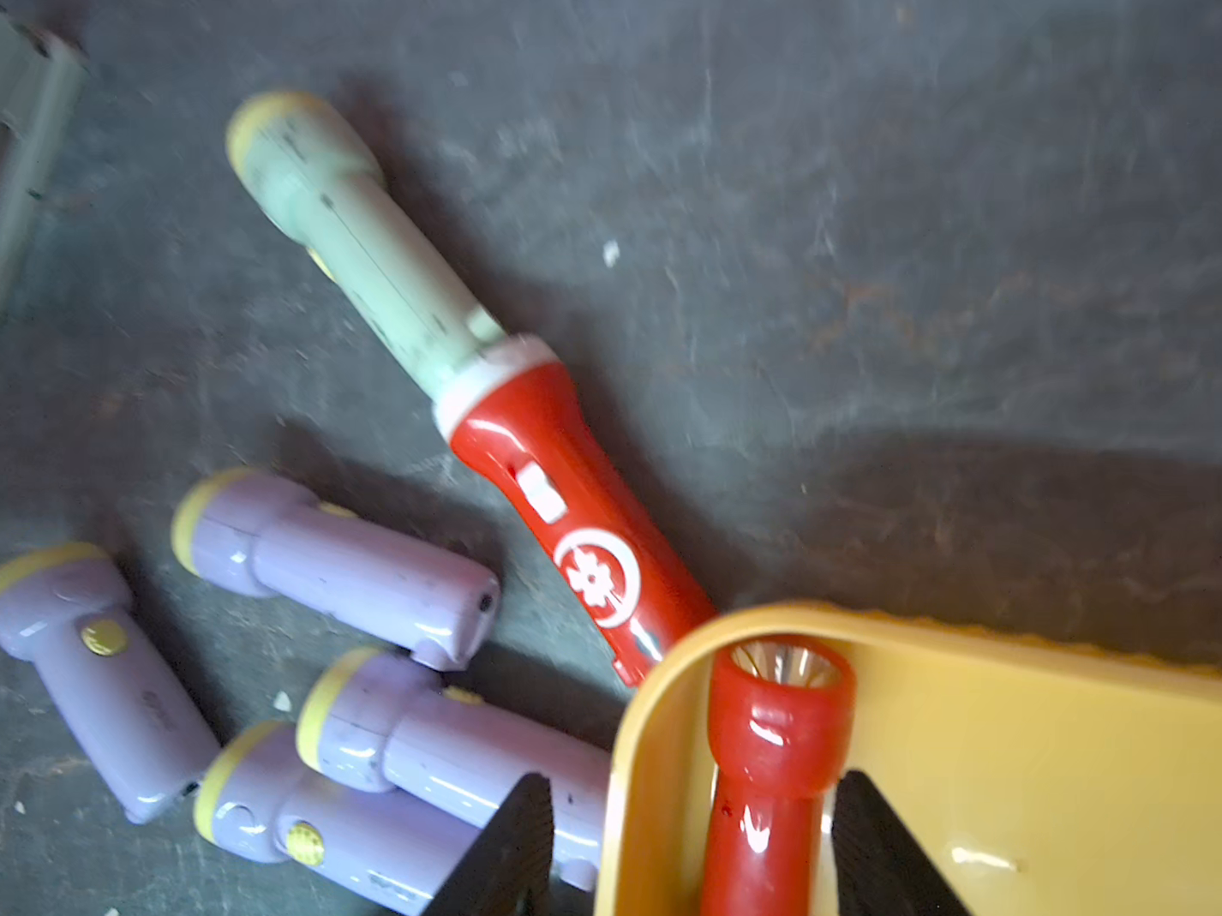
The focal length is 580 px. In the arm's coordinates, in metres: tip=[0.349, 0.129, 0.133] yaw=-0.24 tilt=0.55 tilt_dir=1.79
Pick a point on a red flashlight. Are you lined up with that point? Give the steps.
Red flashlight: at (781, 685)
Spot straight below the gripper: (754, 680)
Error right in the image ≈ 0.008 m
Error up in the image ≈ -0.001 m
Image right, in the arm's axes = (cos(yaw), sin(yaw)) = (cos(-0.24), sin(-0.24)) = (0.971, -0.238)
Image up, in the arm's axes = (-sin(yaw), cos(yaw)) = (0.238, 0.971)
Move = error right * image right + error up * image up = 0.008 * (0.971, -0.238) + (-0.001) * (0.238, 0.971) = (0.008, -0.003) m
New position = tip + move = (0.349, 0.129) + (0.008, -0.003) = (0.357, 0.126) m
Length of the move = sqrt(0.008^2 + (-0.003)^2) = 0.009 m
Lined up (within 0.02 m)? 0.009 < 0.02, so yes
